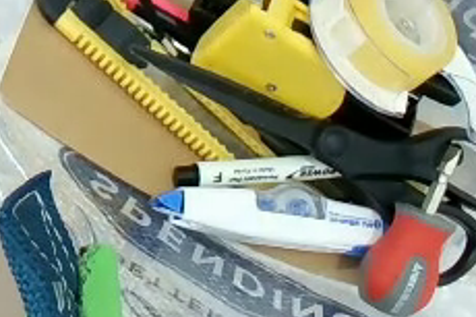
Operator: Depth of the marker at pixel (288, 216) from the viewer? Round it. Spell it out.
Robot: Twenty-two centimetres.
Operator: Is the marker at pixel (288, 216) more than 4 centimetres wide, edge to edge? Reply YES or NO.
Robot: NO.
